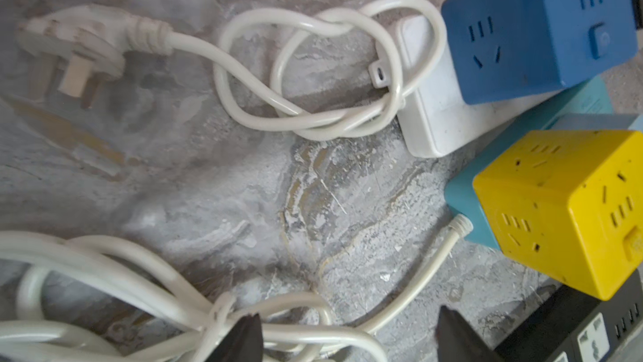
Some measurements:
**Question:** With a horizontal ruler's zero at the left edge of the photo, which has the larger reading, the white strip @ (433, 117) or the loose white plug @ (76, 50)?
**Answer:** The white strip

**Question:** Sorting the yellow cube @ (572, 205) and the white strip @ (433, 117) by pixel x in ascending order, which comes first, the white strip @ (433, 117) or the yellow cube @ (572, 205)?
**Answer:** The white strip

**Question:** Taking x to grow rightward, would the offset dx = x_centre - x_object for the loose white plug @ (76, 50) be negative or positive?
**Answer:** Positive

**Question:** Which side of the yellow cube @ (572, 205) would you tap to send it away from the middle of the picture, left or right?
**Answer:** Left

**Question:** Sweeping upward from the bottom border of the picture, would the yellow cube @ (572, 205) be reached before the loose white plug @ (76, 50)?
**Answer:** Yes

